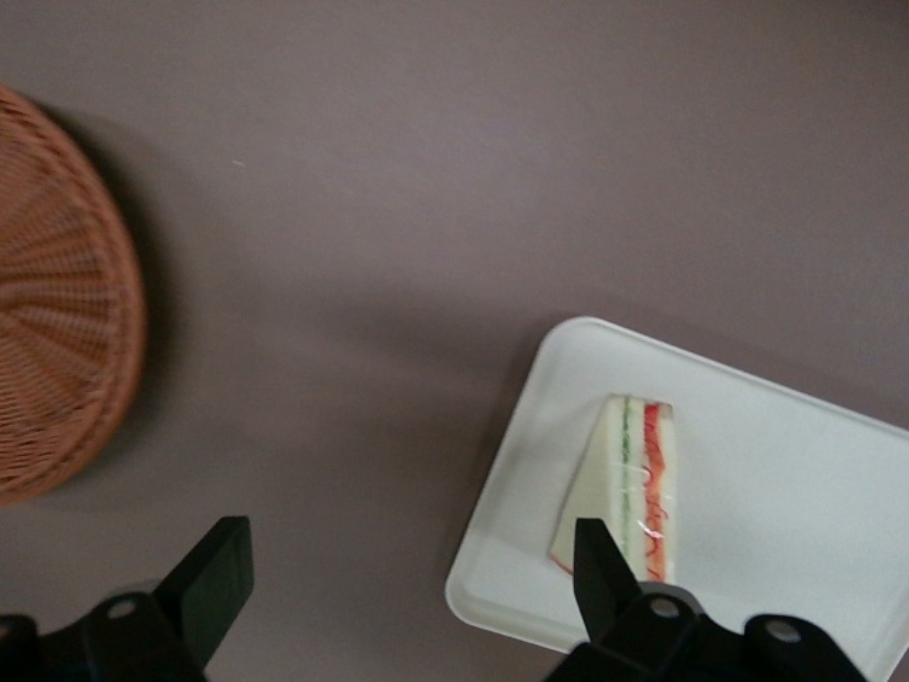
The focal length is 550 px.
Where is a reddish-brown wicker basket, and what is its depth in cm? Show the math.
Pixel: (71, 284)
Edges: (72, 142), (72, 475)
Size in pixels = 475 - 142 = 333 px
Actual size ~ 21.2 cm
Distance from the camera = focal length * actual size / size in pixels = 550 * 21.2 / 333 = 35.0 cm
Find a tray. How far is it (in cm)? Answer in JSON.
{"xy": [793, 500], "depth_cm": 42.7}
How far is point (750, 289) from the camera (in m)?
0.393
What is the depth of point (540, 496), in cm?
42.5
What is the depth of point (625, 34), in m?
0.358
